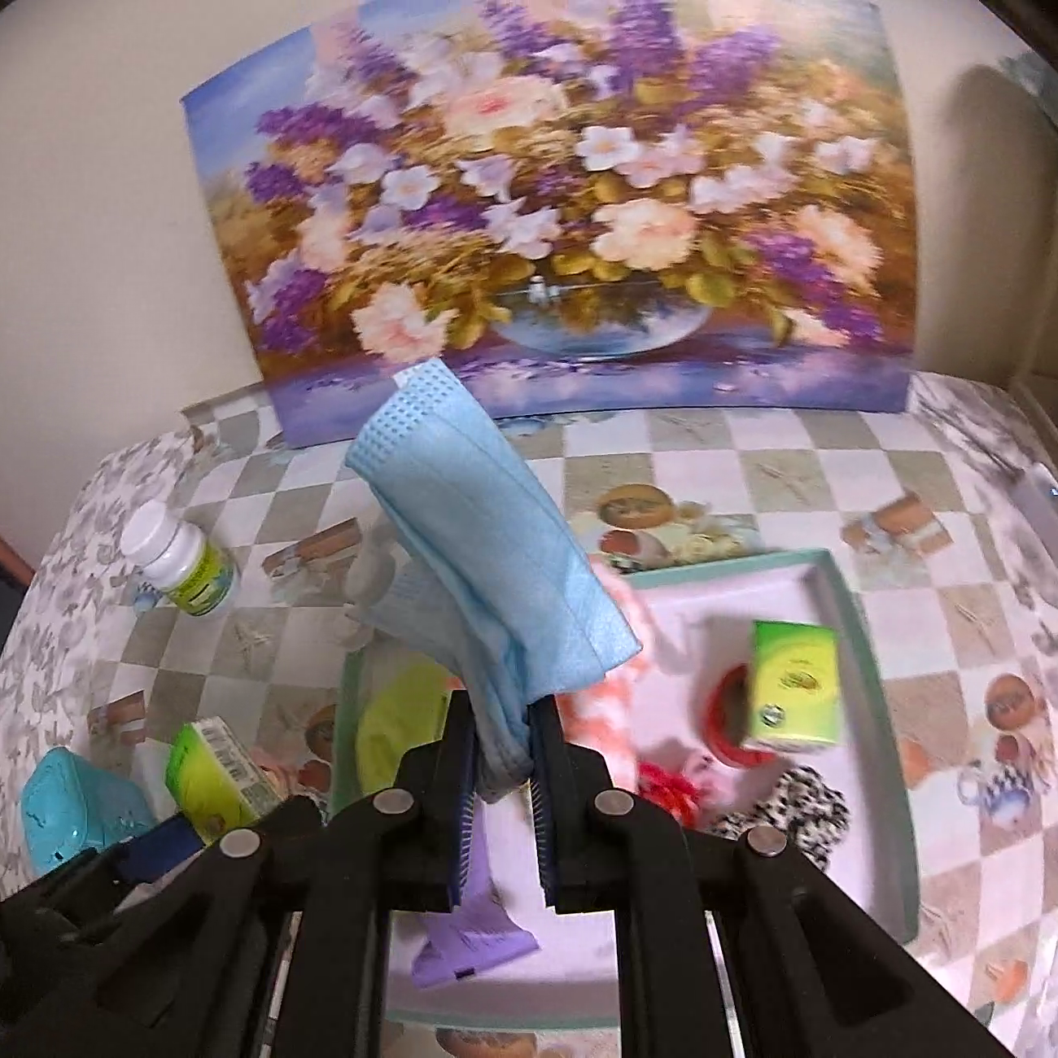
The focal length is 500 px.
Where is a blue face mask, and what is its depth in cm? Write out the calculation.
Position in the image: (487, 554)
Edge pixels: (363, 426), (551, 694)
Size in pixels = sqrt((551 - 363)**2 + (694 - 426)**2) = 327 px
True size ~ 7.7 cm
Depth = focal length * true size / size in pixels = 500 * 7.7 / 327 = 11.8 cm
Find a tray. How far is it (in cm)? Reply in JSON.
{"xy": [850, 603], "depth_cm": 22.8}
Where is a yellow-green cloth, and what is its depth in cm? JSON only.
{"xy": [398, 717], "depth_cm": 25.1}
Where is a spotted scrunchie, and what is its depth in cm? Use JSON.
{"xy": [797, 806], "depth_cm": 18.5}
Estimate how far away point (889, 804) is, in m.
0.176
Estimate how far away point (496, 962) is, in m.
0.173
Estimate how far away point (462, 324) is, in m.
0.358
